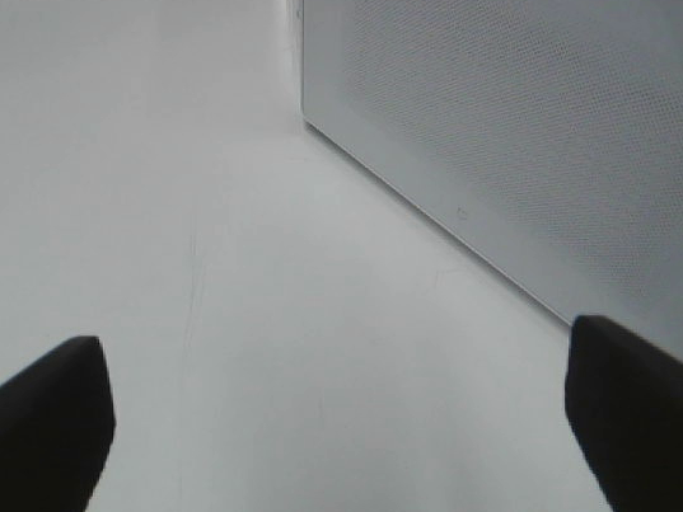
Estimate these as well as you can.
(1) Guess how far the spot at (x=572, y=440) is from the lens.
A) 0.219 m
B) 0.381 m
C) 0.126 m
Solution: B)
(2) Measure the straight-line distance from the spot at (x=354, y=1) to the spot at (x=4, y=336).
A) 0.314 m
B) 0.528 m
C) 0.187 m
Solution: A)
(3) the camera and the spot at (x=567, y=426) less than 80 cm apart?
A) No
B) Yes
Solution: B)
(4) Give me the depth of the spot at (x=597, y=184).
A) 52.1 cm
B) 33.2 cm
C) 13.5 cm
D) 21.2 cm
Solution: B)
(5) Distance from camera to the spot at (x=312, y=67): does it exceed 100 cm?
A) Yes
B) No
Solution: B)
